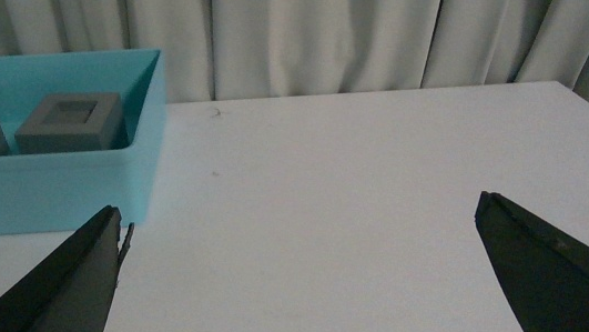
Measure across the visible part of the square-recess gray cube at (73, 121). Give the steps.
Physical size ≈ 11.2 cm
Opposite edges: (22, 125), (123, 119)
Size in pixels = sqrt((123 - 22)^2 + (125 - 119)^2) = 101 px
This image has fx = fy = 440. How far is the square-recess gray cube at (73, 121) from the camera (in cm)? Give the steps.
Depth = focal length * physical size / size in pixels = 440 * 11.2 / 101 = 48.8 cm
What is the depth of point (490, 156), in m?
0.551
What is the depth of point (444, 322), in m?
0.363
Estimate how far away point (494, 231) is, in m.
0.095
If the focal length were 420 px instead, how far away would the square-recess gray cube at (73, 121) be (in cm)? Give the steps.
Depth = focal length * physical size / size in pixels = 420 * 11.2 / 101 = 46.6 cm
